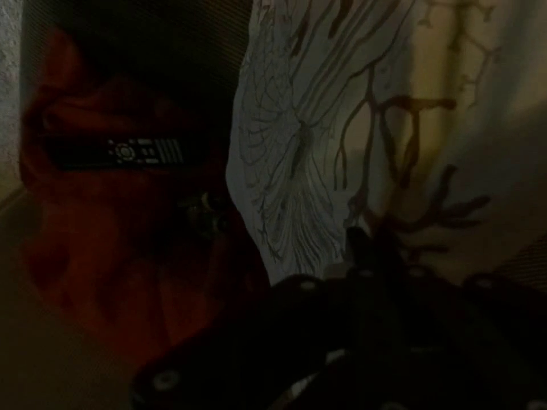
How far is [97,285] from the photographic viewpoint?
1.960 ft

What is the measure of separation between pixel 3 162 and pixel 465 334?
1.620 m

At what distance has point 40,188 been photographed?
643 millimetres

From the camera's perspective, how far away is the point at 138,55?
1.741 feet

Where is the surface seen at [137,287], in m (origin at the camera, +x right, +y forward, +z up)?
(-0.193, 0.606, -0.118)

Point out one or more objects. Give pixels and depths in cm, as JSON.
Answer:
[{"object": "black remote", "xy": [121, 152], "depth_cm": 58.8}, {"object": "red cloth", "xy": [114, 227], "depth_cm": 59.1}]

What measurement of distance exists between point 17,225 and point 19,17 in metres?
0.630

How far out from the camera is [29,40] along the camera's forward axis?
58.8 centimetres

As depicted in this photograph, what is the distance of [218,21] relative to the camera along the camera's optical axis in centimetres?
48.5

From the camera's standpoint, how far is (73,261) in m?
0.601

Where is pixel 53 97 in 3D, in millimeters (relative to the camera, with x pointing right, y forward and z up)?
(-288, 566, 142)

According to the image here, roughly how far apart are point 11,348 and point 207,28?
21.65 inches

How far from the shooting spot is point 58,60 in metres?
0.549

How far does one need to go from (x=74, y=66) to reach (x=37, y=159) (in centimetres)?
16.8

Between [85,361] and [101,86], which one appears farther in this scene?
[85,361]

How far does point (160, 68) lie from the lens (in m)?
0.533
